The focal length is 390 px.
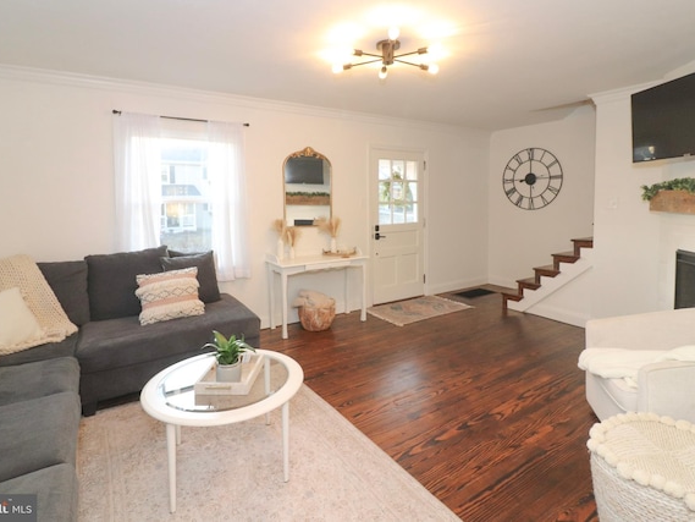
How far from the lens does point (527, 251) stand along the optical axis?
5709 mm

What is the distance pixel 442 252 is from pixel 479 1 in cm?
384

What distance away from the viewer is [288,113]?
4.15m

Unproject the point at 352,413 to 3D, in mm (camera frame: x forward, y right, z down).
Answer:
(2471, 30, 961)

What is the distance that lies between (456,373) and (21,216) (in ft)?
11.9

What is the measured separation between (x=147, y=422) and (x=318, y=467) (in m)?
1.15

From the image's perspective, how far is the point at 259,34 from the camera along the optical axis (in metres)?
2.45

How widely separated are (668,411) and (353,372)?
76.6 inches

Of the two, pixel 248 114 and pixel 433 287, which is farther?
pixel 433 287

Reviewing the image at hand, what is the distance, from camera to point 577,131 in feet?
16.3

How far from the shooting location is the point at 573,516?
1.66 m

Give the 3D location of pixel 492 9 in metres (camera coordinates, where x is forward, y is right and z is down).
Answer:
(2.19, 0.81, -1.39)

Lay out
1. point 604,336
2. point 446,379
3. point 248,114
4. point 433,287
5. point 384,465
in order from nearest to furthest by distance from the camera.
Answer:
point 384,465 → point 604,336 → point 446,379 → point 248,114 → point 433,287

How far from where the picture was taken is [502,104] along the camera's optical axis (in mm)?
4277

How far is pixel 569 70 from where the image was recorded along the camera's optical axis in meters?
3.21

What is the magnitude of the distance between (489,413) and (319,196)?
2896 mm

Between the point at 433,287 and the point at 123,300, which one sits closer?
the point at 123,300

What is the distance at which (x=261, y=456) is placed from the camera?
2046mm

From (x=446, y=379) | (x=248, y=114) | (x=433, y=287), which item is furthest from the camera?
(x=433, y=287)

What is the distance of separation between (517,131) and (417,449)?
4982 mm

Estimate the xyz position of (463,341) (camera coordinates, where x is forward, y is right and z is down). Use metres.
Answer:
(3.75, 1.10, 0.77)

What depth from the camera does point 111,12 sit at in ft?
7.02
